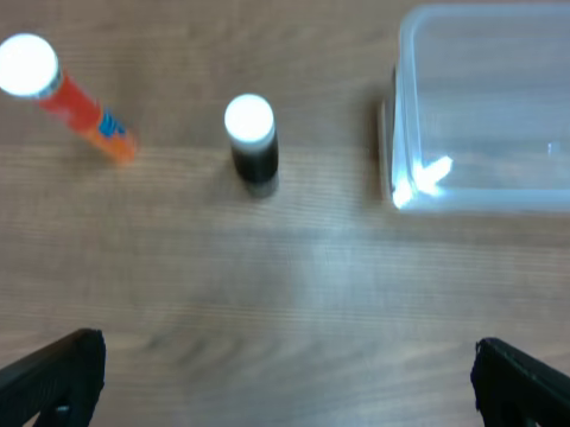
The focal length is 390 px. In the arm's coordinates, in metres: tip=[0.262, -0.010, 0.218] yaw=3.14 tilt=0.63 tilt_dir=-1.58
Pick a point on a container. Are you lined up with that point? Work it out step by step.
Container: pixel (521, 114)
Going straight down, the gripper lands at: (284, 302)
Offset right in the image ≈ 0.213 m
Offset up in the image ≈ 0.166 m
Image right, in the arm's axes = (cos(yaw), sin(yaw)) = (cos(3.14), sin(3.14)) = (-1.000, 0.002)
Image up, in the arm's axes = (-sin(yaw), cos(yaw)) = (-0.002, -1.000)
Move = offset right × image right + offset up × image up = 0.213 × (-1.000, 0.002) + 0.166 × (-0.002, -1.000) = (-0.213, -0.166) m
New position = tip + move = (0.262, -0.010) + (-0.213, -0.166) = (0.049, -0.176) m
Length of the move = √((-0.213)² + (-0.166)²) = 0.270 m
Lined up (within 0.02 m)? 0.270 ≥ 0.02, so no
